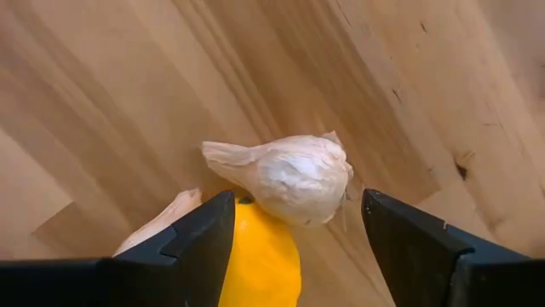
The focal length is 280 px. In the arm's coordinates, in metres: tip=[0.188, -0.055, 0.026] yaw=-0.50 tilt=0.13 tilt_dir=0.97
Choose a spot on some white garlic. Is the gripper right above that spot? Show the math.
White garlic: pixel (288, 177)
Going straight down, the gripper lands at: (304, 200)
Gap right in the picture: about -0.006 m
Gap up in the picture: about 0.009 m
Picture right, in the arm's axes = (cos(yaw), sin(yaw)) = (cos(-0.50), sin(-0.50)) = (0.878, -0.479)
Picture up, in the arm's axes = (-sin(yaw), cos(yaw)) = (0.479, 0.878)
Move = gap right * picture right + gap up * picture up = -0.006 * (0.878, -0.479) + 0.009 * (0.479, 0.878) = (-0.001, 0.011) m
New position = tip + move = (0.188, -0.055) + (-0.001, 0.011) = (0.187, -0.044) m
Length of the move = sqrt((-0.001)^2 + 0.011^2) = 0.011 m
Lined up (within 0.02 m)? 0.011 < 0.02, so yes
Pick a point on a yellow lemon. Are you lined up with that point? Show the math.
Yellow lemon: pixel (259, 255)
Going straight down, the gripper lands at: (304, 200)
Gap right in the picture: about -0.018 m
Gap up in the picture: about -0.023 m
Picture right, in the arm's axes = (cos(yaw), sin(yaw)) = (cos(-0.50), sin(-0.50)) = (0.878, -0.479)
Picture up, in the arm's axes = (-sin(yaw), cos(yaw)) = (0.479, 0.878)
Move = gap right * picture right + gap up * picture up = -0.018 * (0.878, -0.479) + (-0.023) * (0.479, 0.878) = (-0.027, -0.012) m
New position = tip + move = (0.188, -0.055) + (-0.027, -0.012) = (0.161, -0.067) m
Length of the move = sqrt((-0.027)^2 + (-0.012)^2) = 0.030 m
Lined up (within 0.02 m)? 0.030 >= 0.02, so no
